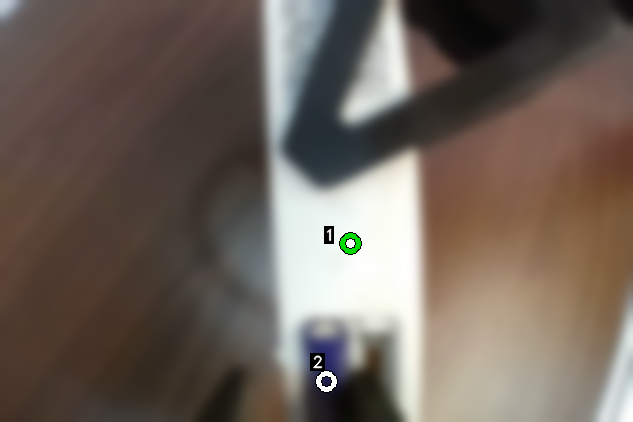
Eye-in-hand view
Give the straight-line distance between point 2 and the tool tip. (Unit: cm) 1.5
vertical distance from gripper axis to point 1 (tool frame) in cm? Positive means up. 3.9
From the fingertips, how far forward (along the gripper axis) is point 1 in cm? 1.1
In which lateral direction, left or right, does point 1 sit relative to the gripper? right
